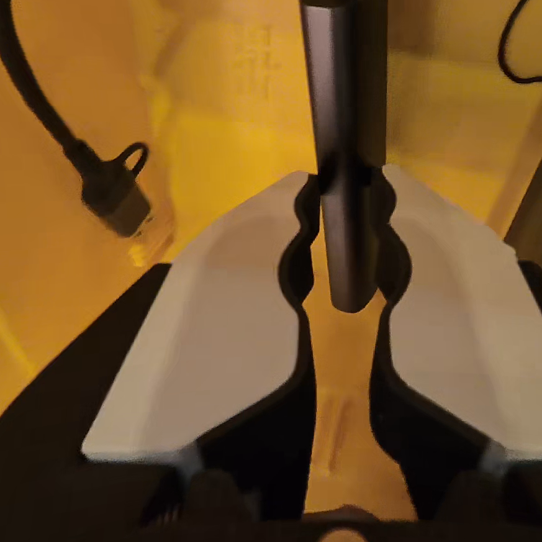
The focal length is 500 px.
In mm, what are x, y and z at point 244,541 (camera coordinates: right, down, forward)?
(-2, 27, 55)

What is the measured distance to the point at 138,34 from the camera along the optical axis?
15.8cm

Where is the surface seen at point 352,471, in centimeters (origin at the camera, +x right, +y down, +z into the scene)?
(2.9, 6.4, 17.0)

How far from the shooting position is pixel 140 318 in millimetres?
87

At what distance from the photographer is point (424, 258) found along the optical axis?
0.091m

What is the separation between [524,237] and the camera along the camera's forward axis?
145mm

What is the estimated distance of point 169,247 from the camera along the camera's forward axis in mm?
227

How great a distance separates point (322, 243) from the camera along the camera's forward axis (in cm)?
20.0

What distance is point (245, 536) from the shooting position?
55mm

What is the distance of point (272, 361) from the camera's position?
0.077m

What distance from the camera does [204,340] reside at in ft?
0.269
